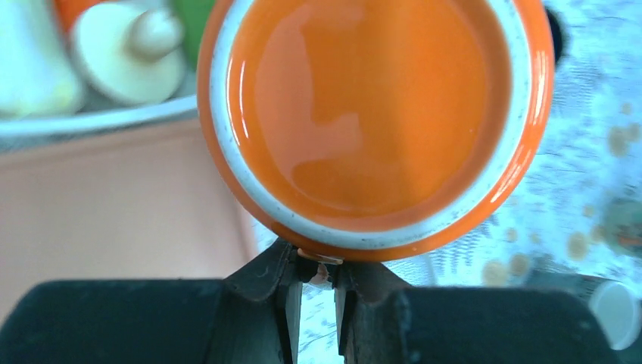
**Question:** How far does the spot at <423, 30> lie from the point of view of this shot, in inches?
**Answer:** About 3.5 in.

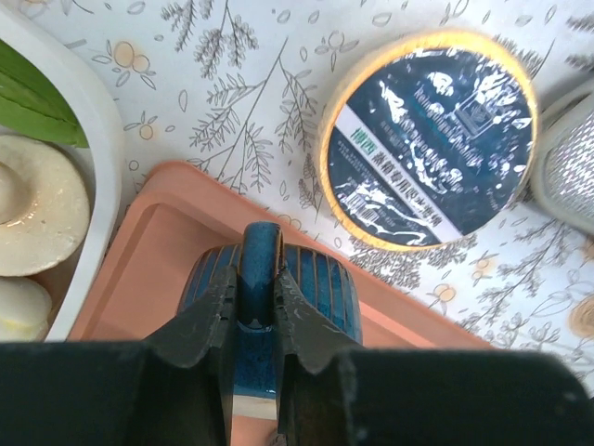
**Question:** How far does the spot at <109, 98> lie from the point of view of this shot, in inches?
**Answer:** About 8.0 in.

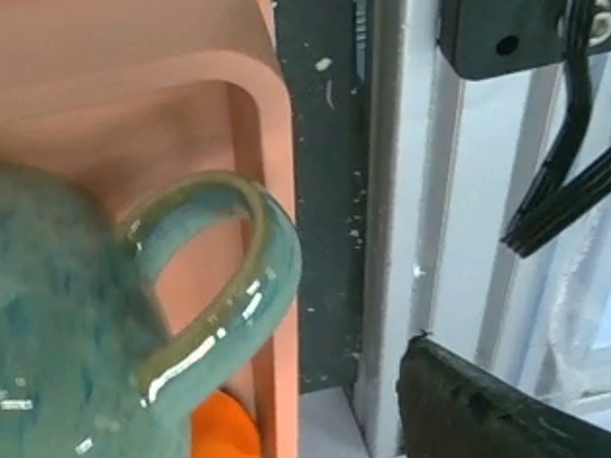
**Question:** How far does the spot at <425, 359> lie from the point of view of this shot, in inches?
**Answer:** About 5.5 in.

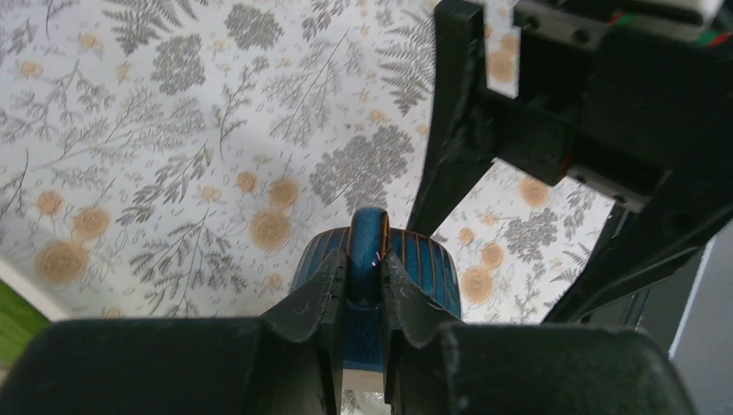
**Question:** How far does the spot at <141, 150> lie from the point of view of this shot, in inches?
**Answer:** About 14.2 in.

